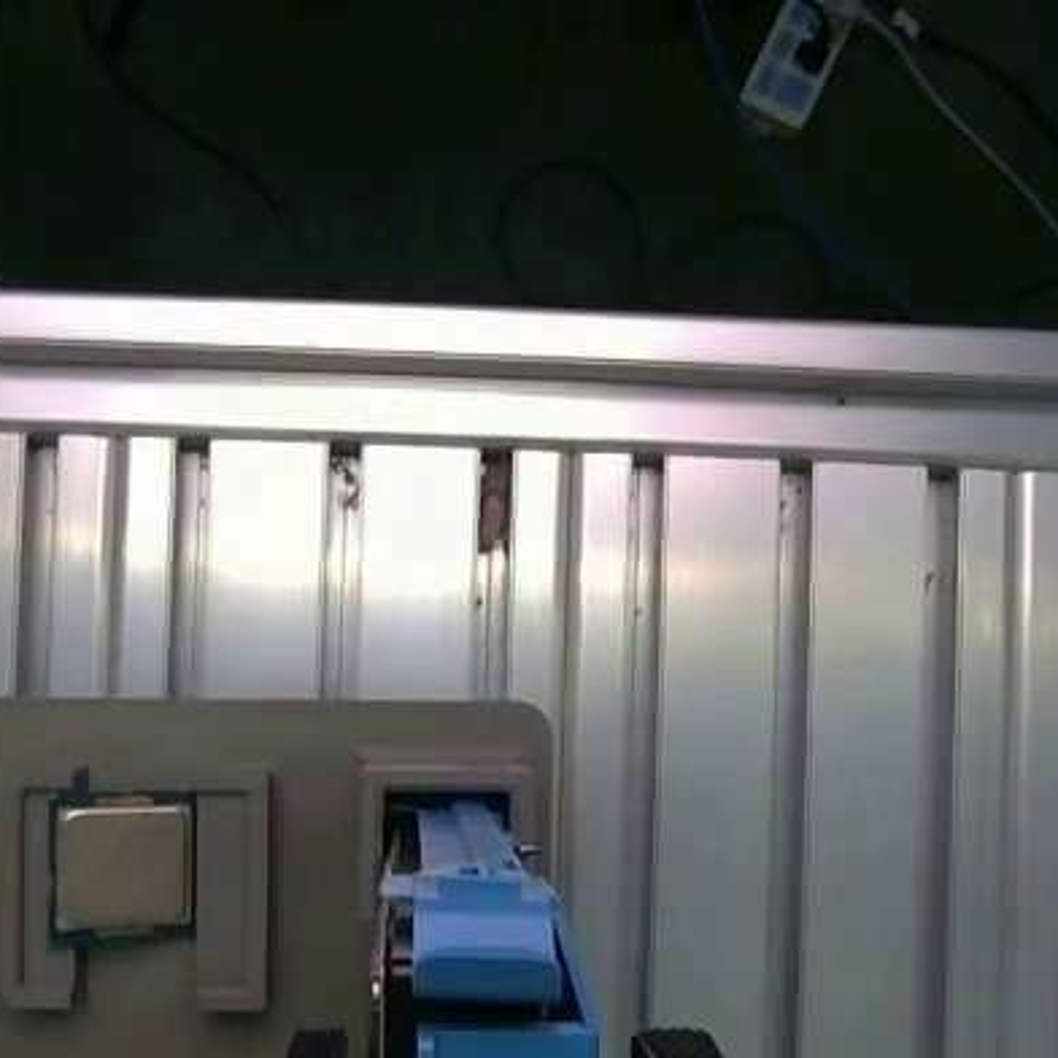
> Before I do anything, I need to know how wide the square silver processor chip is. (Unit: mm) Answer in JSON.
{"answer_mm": 31}
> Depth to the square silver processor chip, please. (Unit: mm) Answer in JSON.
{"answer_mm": 261}
